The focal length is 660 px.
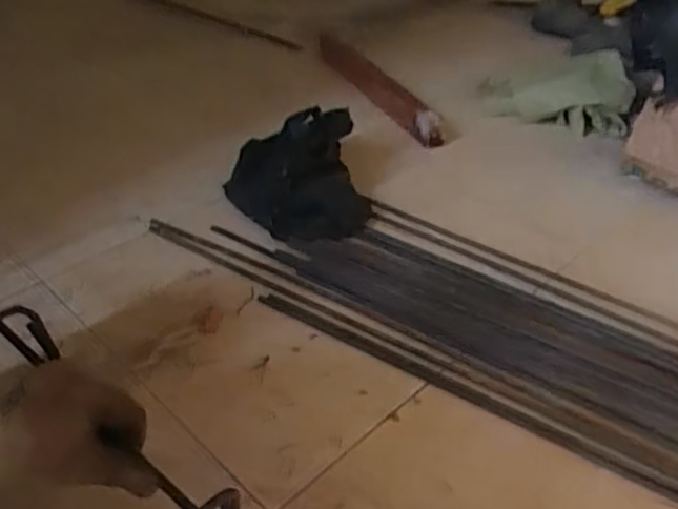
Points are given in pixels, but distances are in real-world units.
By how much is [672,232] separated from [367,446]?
2.279 feet

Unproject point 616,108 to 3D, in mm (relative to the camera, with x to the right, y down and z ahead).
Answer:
(551, -289, 1309)

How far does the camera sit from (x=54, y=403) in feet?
1.64

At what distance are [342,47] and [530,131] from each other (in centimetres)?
48.4

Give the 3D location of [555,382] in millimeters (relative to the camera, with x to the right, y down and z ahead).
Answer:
(271, 160, 825)

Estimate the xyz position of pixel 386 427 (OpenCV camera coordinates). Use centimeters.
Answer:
(5.5, 20.0, 76.2)

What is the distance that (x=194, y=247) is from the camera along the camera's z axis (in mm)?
1019

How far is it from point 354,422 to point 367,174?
0.60 m

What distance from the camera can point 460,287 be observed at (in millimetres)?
953

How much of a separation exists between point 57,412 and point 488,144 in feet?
3.57

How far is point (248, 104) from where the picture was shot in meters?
1.58

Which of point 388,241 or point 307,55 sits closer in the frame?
point 388,241

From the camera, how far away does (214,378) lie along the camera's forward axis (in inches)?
32.11

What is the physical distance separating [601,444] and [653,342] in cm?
19.3

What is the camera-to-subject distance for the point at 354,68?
4.947 feet

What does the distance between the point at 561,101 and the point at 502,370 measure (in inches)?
28.79

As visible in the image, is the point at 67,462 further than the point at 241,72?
No

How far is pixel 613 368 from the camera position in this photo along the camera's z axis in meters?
0.83

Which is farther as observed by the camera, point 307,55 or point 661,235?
point 307,55

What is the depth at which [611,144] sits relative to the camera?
1.26 m

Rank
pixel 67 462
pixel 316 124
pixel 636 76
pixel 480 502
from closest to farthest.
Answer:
pixel 67 462
pixel 480 502
pixel 316 124
pixel 636 76

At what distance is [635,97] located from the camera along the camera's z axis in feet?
4.18

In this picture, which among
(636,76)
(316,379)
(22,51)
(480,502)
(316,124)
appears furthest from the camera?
(22,51)
